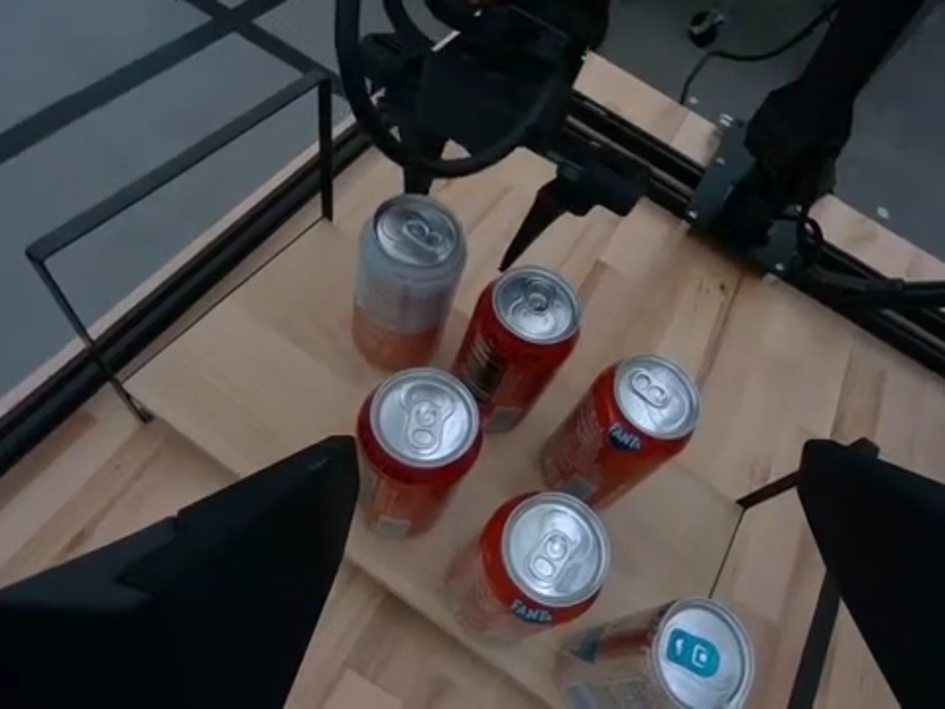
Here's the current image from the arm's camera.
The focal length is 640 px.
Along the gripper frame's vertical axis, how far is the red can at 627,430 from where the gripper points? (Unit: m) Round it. down by 0.10 metres
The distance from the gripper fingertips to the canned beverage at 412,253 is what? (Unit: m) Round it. 0.29 metres
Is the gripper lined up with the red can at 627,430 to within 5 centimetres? no
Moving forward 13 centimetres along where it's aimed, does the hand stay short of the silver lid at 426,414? yes
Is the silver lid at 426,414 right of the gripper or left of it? left
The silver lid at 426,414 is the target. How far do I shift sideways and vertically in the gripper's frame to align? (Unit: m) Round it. left by 0.06 metres, then down by 0.08 metres
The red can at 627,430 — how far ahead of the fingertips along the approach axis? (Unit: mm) 228 millimetres
